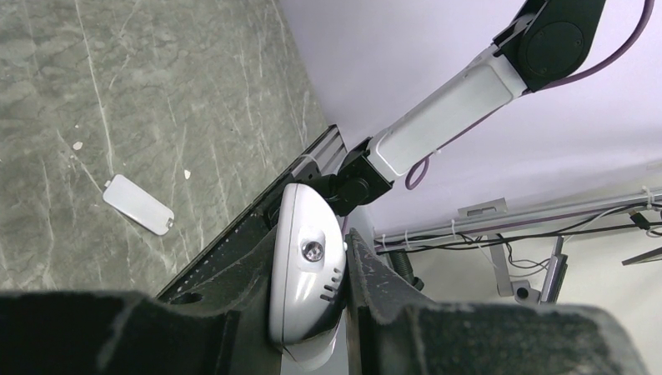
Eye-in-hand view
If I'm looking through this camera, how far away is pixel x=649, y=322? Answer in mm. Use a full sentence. The depth of pixel x=649, y=322 is 965 mm.
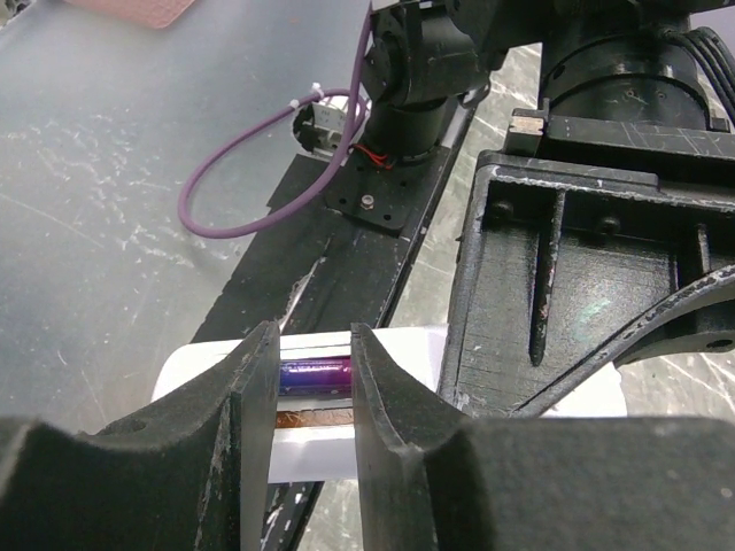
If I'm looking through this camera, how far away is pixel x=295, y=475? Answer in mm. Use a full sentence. The depth of pixel x=295, y=475 is 146 mm.
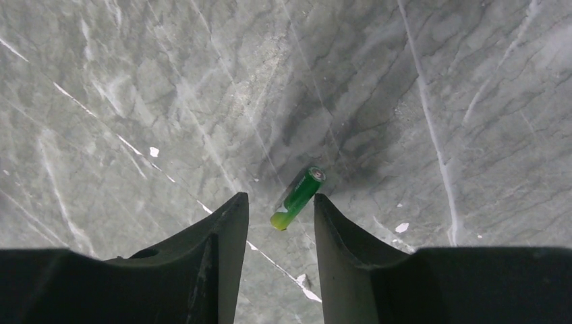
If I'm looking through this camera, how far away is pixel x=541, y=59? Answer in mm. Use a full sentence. The depth of pixel x=541, y=59 is 103 mm.
